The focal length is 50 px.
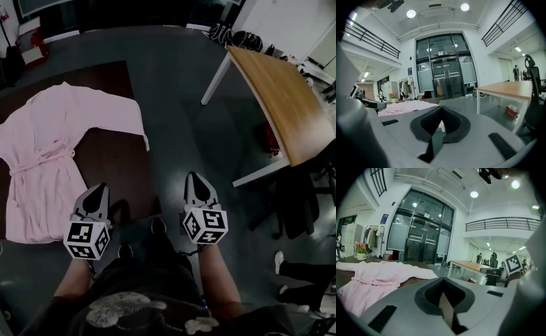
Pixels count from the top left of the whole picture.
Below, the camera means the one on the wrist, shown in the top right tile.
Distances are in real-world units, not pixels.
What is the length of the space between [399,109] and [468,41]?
4.01m

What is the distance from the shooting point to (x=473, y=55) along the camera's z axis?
2.40 m

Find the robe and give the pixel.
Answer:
(406, 106)

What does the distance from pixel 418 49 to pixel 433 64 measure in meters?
1.73

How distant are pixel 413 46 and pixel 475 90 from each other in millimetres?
4491

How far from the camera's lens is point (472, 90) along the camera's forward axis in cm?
272.4

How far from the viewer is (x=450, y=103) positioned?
2.09 m

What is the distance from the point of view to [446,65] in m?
2.71

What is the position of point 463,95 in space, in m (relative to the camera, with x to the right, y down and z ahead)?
(1.230, 0.770, 2.639)

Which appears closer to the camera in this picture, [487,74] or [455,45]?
[487,74]

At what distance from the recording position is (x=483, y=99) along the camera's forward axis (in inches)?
66.75

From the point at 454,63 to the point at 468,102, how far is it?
211.8 cm

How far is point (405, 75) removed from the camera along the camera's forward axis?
2.55 meters

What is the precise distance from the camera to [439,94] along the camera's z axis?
2726mm

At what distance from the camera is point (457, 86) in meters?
2.67

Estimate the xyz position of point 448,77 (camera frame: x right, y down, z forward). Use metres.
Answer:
(0.375, -0.235, 2.698)

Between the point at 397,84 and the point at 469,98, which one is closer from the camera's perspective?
the point at 469,98

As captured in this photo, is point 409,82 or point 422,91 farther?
point 422,91
